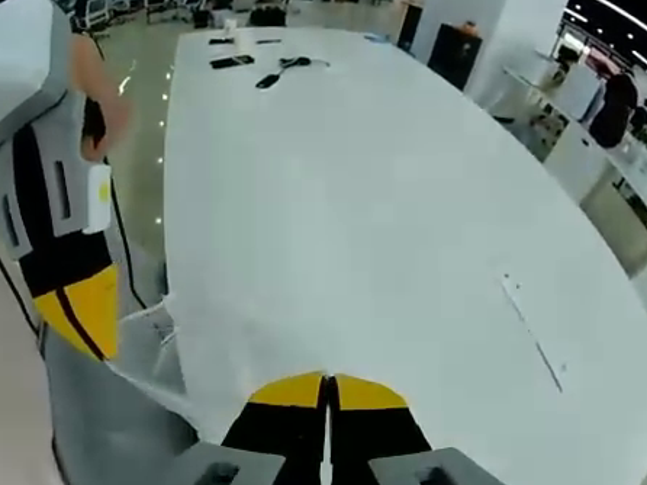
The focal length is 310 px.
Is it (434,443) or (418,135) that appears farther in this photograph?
(418,135)

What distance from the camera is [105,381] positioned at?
247 millimetres

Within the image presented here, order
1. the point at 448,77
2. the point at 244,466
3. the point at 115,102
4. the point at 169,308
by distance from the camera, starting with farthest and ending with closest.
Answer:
1. the point at 448,77
2. the point at 169,308
3. the point at 115,102
4. the point at 244,466

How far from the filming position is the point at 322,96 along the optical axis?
870mm

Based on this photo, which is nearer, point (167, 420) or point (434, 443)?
point (167, 420)

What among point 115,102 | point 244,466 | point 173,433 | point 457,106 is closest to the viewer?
point 244,466

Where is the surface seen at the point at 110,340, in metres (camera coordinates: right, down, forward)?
(-0.107, 0.051, 0.123)

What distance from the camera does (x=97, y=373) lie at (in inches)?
9.56

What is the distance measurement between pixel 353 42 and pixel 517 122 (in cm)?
214.2

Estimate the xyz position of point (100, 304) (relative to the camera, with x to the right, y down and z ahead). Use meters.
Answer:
(-0.105, 0.031, 0.115)

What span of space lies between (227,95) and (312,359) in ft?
2.51

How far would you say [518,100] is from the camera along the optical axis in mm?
2519

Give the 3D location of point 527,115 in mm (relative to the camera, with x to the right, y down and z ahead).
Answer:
(2106, -1280, 2449)

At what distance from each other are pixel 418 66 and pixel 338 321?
4.479 feet

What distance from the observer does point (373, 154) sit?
0.72 meters

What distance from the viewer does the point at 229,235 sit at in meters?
0.51

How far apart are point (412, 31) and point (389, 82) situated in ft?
8.39

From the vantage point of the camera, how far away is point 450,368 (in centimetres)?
41.8

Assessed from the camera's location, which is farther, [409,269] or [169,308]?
[409,269]

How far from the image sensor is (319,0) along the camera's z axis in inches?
189.05

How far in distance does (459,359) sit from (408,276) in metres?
0.17

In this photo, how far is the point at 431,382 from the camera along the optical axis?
15.79 inches

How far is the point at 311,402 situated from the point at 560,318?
2.201 feet
